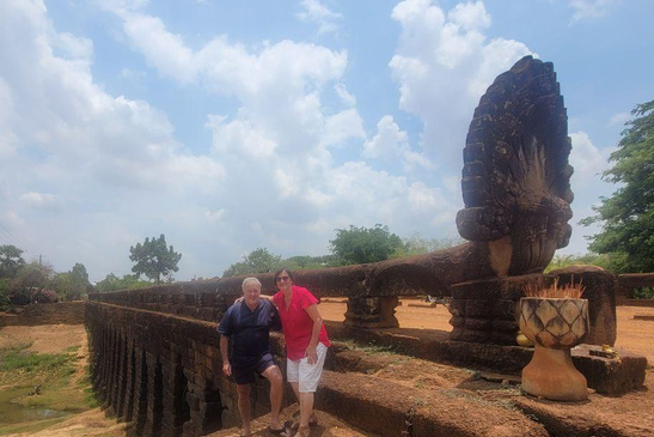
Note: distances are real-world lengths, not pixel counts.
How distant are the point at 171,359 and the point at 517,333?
7663 millimetres

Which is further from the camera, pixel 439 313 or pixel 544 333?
pixel 439 313

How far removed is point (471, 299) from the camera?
12.3ft

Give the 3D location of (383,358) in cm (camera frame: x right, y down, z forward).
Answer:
(54, 141, 408)

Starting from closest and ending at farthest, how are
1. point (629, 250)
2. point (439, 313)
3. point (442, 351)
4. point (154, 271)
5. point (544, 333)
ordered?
point (544, 333) < point (442, 351) < point (439, 313) < point (629, 250) < point (154, 271)

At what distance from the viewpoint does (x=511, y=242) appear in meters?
3.75

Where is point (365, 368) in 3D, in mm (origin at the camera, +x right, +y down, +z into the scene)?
(359, 1506, 4056)

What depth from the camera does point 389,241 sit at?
27244 millimetres

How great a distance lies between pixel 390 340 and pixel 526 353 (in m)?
1.53

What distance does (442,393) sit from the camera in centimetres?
298

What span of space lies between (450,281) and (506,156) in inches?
49.2

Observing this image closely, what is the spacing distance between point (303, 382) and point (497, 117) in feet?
9.79

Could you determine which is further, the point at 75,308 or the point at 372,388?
the point at 75,308

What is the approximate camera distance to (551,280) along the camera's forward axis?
10.7 ft

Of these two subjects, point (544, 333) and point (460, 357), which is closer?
point (544, 333)

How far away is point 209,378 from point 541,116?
6234 millimetres

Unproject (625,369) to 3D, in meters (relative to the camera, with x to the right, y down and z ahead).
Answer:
(1.97, 1.02, 2.95)

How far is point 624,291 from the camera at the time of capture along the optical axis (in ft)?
39.7

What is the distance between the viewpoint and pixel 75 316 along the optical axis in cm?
3388

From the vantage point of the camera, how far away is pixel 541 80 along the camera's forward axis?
4136 millimetres

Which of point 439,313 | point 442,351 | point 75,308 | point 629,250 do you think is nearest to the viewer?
point 442,351

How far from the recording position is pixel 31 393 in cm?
1689

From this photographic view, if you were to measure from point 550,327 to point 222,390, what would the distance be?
5.37 meters
